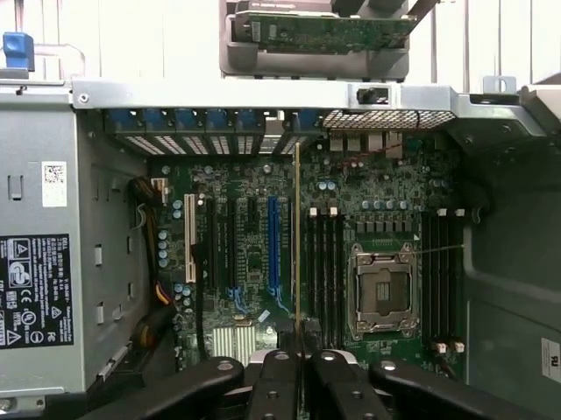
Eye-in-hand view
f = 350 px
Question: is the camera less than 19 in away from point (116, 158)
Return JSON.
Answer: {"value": true}

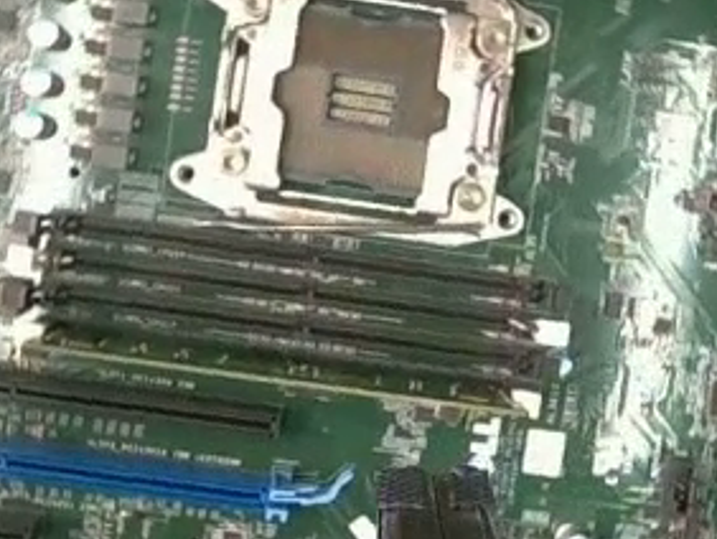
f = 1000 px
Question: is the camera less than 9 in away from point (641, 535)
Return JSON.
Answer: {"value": false}

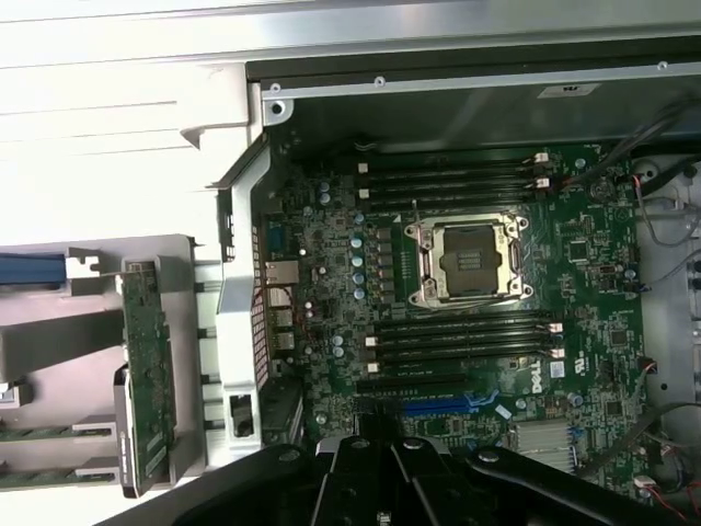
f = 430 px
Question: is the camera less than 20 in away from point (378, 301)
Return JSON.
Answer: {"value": true}

